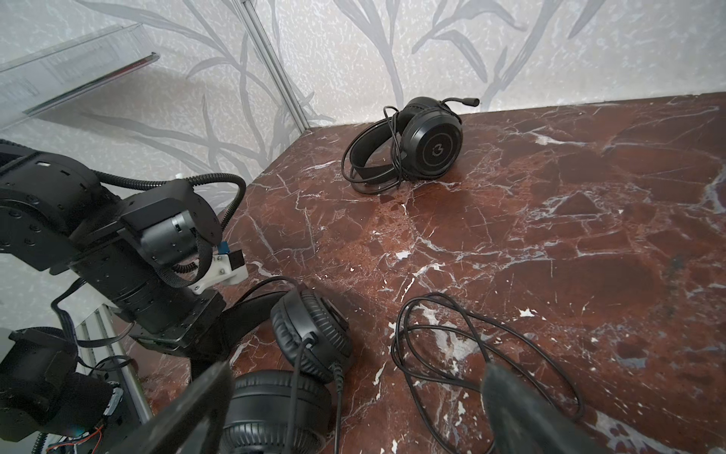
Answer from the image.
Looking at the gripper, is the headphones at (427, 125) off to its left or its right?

right

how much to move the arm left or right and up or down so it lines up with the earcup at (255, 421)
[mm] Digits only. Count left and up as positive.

(73, -124)

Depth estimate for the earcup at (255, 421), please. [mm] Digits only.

196

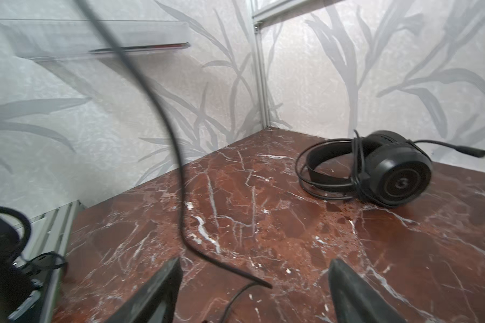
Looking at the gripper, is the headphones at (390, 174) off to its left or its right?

right

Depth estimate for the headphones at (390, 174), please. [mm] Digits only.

289

